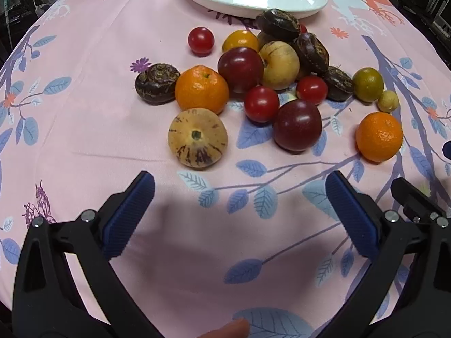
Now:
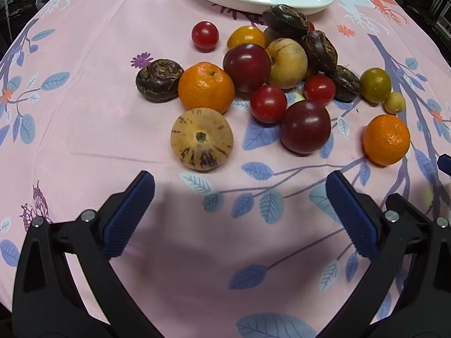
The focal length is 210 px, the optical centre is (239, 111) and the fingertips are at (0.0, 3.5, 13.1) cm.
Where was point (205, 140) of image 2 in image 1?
[200, 138]
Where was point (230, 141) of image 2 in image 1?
[224, 139]
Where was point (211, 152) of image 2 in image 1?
[205, 150]
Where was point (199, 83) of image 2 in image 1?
[194, 85]
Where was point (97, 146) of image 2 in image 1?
[98, 146]
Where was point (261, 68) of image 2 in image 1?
[254, 69]
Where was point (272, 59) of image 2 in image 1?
[264, 62]
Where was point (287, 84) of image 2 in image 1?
[280, 84]
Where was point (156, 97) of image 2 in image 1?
[154, 99]
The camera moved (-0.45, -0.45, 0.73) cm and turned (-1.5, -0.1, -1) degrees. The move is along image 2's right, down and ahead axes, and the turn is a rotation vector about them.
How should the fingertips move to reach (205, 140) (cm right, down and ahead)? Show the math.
Match in image 1: (200, 138)
Lens distortion: small
Without the rotation = (200, 138) rotated by (1.5, 0.1, 1) degrees = (200, 132)
Shift in y = 132 − 140 = -8 px, too small to triangulate
Depth ≈ 12.8 cm
Right of the camera = (x − centre x) × depth ÷ focal length = (205 − 239) × 12.8 ÷ 210 = -2.1 cm
Down from the camera = (y − centre y) × depth ÷ focal length = (140 − 111) × 12.8 ÷ 210 = 1.8 cm
Offset = (right, down, depth) − fingertips = (-2.1, 1.8, 12.8) − (0.0, 3.5, 13.1) = (-2.1, -1.7, -0.3) cm
Between the fingers? maybe
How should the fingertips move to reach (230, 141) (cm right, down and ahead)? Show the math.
Match in image 1: (224, 139)
Lens distortion: small
Without the rotation = (224, 139) rotated by (1.5, 0.1, 1) degrees = (224, 133)
Shift in y = 133 − 141 = -8 px, too small to triangulate
Depth ≈ 13.7 cm
Right of the camera = (x − centre x) × depth ÷ focal length = (230 − 239) × 13.7 ÷ 210 = -0.6 cm
Down from the camera = (y − centre y) × depth ÷ focal length = (141 − 111) × 13.7 ÷ 210 = 2.0 cm
Offset = (right, down, depth) − fingertips = (-0.6, 2.0, 13.7) − (0.0, 3.5, 13.1) = (-0.6, -1.5, 0.6) cm
Between the fingers? maybe
